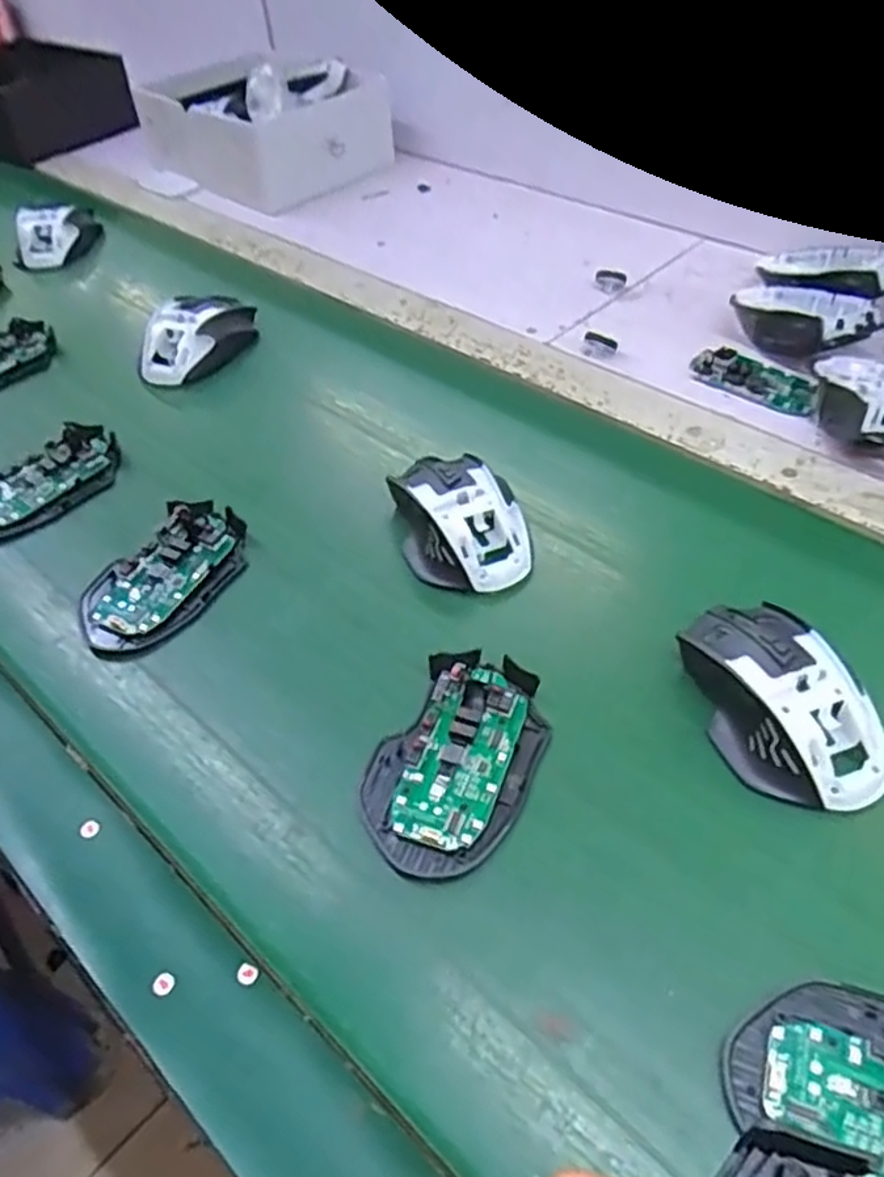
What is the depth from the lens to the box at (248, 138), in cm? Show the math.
Edge pixels: (152, 155), (388, 95)
Actual size across the view: about 27.9 cm
Size in the image = sqrt((388 - 152)^2 + (155 - 95)^2) = 244 px
Focal length: about 820 px
Distance from the camera = focal length * actual size / size in the image = 820 * 27.9 / 244 = 93.8 cm
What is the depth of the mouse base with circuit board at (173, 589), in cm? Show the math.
Edge pixels: (232, 510), (93, 654)
Actual size across the view: about 12.0 cm
Size in the image = sqrt((232 - 93)^2 + (654 - 510)^2) = 200 px
Distance from the camera = focal length * actual size / size in the image = 820 * 12.0 / 200 = 49.2 cm
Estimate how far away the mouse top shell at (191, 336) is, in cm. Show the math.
Edge pixels: (142, 341), (256, 341)
Actual size across the view: about 9.4 cm
Size in the image = 256 - 142 = 114 px
Distance from the camera = focal length * actual size / size in the image = 820 * 9.4 / 114 = 67.6 cm
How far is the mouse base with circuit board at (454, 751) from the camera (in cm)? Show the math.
Edge pixels: (517, 665), (394, 871)
Actual size across the view: about 11.5 cm
Size in the image = sqrt((517 - 394)^2 + (871 - 665)^2) = 240 px
Distance from the camera = focal length * actual size / size in the image = 820 * 11.5 / 240 = 39.3 cm
